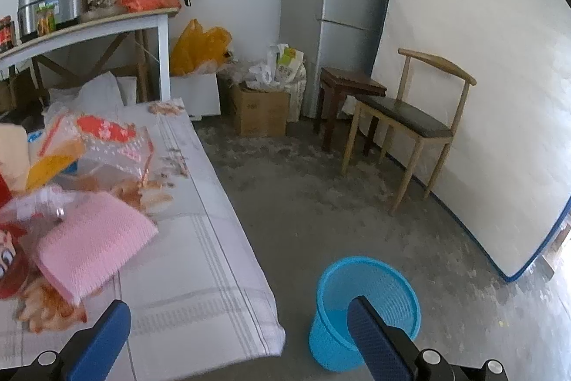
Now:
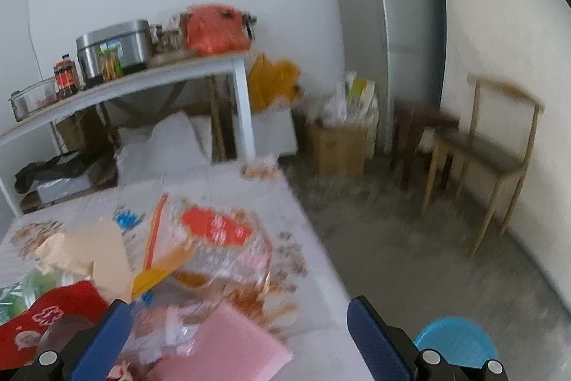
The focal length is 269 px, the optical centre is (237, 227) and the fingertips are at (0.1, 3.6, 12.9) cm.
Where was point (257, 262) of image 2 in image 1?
[137, 156]
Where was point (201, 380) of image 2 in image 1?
[69, 244]
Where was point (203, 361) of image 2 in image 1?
[74, 228]
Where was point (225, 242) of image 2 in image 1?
[109, 137]
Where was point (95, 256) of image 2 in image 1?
out of view
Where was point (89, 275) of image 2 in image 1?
out of view
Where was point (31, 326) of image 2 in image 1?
out of view
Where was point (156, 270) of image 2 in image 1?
[48, 158]
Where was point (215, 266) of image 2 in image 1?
[98, 153]
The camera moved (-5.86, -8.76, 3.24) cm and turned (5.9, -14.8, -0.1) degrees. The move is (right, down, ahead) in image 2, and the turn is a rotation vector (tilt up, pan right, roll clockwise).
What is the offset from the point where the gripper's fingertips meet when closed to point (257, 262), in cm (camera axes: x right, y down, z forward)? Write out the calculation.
Same point in image 1: (137, 156)
Lens distortion: too large to triangulate
Estimated depth ≈ 28.1 cm
Right of the camera = (x - centre x) × depth / focal length = (257 - 237) × 28.1 / 269 = 2.1 cm
Down from the camera = (y - centre y) × depth / focal length = (262 - 227) × 28.1 / 269 = 3.7 cm
Offset = (right, down, depth) - fingertips = (2.1, 3.7, 28.1) - (0.1, 3.6, 12.9) = (2.0, 0.1, 15.2) cm
Would the fingertips close on that exact spot? no
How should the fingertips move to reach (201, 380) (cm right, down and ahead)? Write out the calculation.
Same point in image 1: (69, 244)
Lens distortion: too large to triangulate
Estimated depth ≈ 19.5 cm
Right of the camera ≈ -2.9 cm
Down from the camera ≈ 12.6 cm
Offset = (right, down, depth) - fingertips = (-2.9, 12.6, 19.5) - (0.1, 3.6, 12.9) = (-3.0, 9.0, 6.6) cm
Would the fingertips close on that exact spot? no
